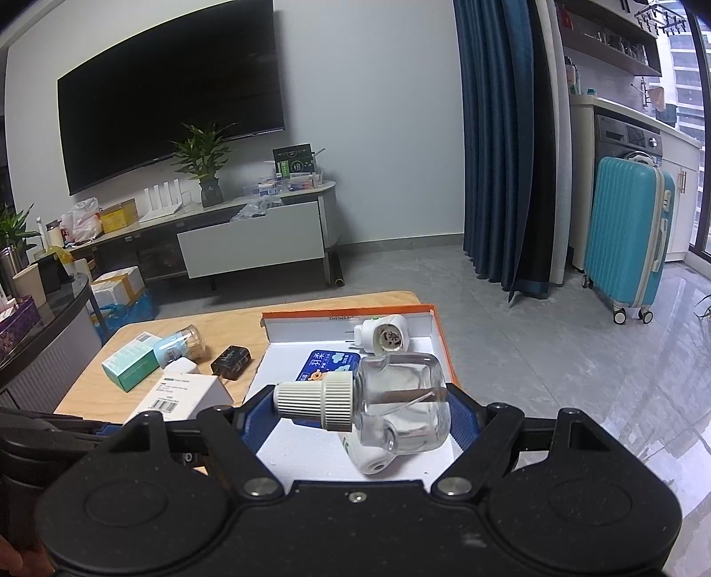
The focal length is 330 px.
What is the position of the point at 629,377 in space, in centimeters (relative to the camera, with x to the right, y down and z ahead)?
(87.1, 20.9, 79.0)

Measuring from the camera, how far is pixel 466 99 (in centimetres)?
127.9

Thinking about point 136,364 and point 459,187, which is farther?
point 459,187

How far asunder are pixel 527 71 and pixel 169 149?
164.0cm

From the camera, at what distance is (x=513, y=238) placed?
120.7cm

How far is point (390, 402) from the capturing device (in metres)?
0.117

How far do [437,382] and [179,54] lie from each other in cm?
189.6

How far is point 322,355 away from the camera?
0.368 m

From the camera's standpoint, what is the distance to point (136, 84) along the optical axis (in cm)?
112.6

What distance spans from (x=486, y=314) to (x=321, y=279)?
785mm

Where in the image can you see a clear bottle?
(400, 400)

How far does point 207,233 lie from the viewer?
1.226 m

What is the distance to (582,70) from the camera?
133.8 centimetres

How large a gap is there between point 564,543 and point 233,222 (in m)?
1.359

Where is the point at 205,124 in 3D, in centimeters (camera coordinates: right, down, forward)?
(-75.4, -92.9, 131.5)

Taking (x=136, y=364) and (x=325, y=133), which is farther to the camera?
(x=325, y=133)

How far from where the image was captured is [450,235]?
181.7cm

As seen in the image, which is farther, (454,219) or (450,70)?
(454,219)
